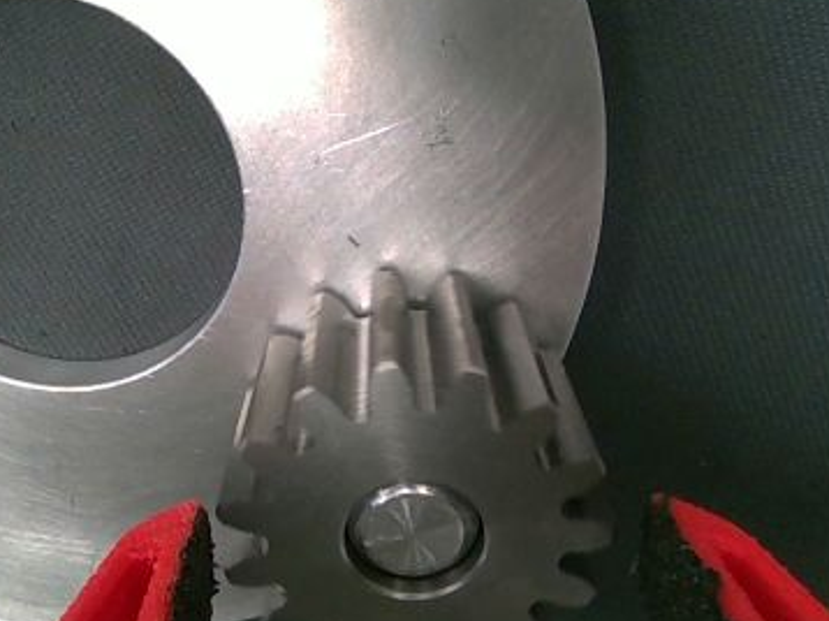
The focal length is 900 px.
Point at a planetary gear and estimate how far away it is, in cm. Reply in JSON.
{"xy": [415, 473], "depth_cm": 8.9}
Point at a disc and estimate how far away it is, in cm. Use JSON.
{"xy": [367, 22], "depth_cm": 9.8}
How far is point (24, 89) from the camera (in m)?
0.108
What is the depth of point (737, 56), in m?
0.105
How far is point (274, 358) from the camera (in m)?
0.107
